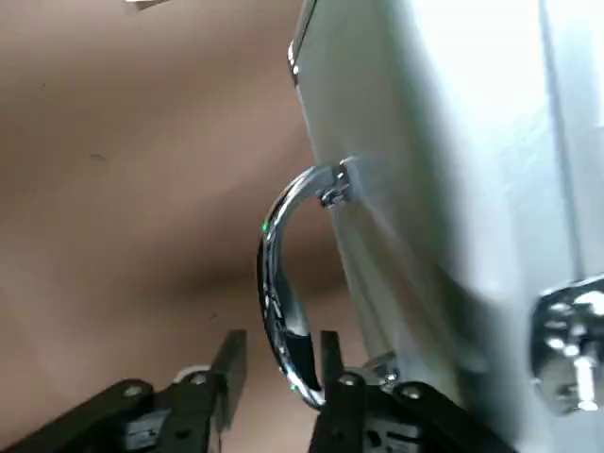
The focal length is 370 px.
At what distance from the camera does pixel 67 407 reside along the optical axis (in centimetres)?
43.6

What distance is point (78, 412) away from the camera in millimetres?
93

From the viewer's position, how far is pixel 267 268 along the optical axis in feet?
0.52

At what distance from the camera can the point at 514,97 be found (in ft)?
0.28

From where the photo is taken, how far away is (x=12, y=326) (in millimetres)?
419

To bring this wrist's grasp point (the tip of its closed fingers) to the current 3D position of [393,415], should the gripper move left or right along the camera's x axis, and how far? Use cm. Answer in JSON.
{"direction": "right", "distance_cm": 3.3}

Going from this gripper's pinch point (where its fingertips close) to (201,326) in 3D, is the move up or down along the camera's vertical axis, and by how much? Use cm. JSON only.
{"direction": "down", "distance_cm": 5.3}

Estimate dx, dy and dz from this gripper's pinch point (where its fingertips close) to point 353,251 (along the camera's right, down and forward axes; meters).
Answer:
(0.036, -0.039, 0.051)

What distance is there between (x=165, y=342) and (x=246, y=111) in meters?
0.27

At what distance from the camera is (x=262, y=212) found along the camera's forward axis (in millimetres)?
371

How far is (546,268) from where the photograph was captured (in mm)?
94

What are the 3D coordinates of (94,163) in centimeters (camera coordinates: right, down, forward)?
(-21.4, -7.0, 37.3)

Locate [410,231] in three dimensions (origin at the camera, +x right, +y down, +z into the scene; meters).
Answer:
(0.034, 0.000, 0.117)

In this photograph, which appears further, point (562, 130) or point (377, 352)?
point (377, 352)

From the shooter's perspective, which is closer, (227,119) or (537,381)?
(537,381)

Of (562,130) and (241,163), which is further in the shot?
(241,163)

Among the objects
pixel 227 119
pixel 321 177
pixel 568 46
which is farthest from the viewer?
pixel 227 119

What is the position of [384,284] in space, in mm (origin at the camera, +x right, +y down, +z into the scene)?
(36, 23, 162)

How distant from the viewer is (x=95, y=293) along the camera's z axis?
1.320 ft

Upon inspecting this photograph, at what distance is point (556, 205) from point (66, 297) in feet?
1.52

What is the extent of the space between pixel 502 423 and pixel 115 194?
0.38 meters

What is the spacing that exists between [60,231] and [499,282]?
431mm

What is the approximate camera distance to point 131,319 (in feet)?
1.33

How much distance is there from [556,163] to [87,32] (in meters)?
0.41

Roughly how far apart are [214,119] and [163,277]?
17.5 centimetres

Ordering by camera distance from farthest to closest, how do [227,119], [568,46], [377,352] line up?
[227,119] > [377,352] > [568,46]

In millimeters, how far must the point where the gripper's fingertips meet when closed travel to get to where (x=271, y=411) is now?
306
